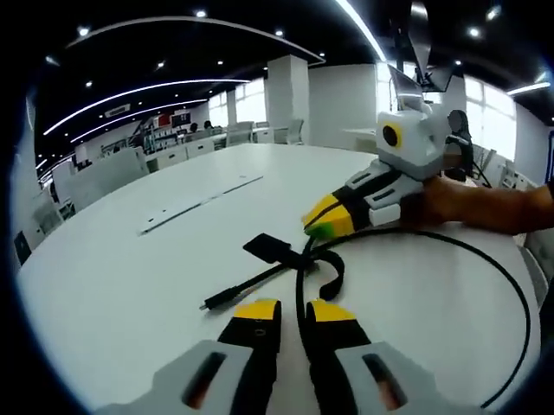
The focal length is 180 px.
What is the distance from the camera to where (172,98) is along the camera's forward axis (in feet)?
15.26

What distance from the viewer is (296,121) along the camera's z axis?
334.1 centimetres

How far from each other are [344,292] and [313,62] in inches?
216.60

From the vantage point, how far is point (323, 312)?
88mm

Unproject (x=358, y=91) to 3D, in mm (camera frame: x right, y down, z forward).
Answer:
(1823, -3166, 3717)

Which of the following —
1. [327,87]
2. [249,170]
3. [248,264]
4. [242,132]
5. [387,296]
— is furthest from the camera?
[327,87]

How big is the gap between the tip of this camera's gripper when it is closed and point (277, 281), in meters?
0.04

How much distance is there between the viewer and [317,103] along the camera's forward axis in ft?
14.88

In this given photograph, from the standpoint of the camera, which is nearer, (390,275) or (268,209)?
(390,275)

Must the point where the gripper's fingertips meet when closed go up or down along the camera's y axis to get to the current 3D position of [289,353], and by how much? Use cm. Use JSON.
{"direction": "down", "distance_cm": 4.4}

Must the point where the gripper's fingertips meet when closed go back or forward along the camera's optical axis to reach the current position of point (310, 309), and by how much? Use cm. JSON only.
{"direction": "back", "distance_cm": 2.5}

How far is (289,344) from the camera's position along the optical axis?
0.10m

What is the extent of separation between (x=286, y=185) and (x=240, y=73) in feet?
19.22

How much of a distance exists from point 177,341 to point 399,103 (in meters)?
0.84

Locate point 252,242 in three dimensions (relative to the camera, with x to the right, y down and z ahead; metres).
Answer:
(-0.042, 0.035, 0.209)

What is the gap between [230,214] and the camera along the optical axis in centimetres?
27.1

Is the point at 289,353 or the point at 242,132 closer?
the point at 289,353

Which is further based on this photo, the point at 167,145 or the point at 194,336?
the point at 167,145

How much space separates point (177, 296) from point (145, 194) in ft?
1.43

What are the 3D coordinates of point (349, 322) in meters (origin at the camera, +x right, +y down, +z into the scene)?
(0.031, 0.056, 0.078)

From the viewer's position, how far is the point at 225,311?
12.8 centimetres

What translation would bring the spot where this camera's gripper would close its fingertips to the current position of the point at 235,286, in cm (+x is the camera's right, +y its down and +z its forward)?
(-4.3, 1.3, 1.9)

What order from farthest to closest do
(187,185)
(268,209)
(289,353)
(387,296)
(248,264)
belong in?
(187,185) > (268,209) > (248,264) > (387,296) > (289,353)

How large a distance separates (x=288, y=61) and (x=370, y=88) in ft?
7.04

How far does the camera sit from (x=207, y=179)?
0.45 m

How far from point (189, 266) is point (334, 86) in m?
5.40

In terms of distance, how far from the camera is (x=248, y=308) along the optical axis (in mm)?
89
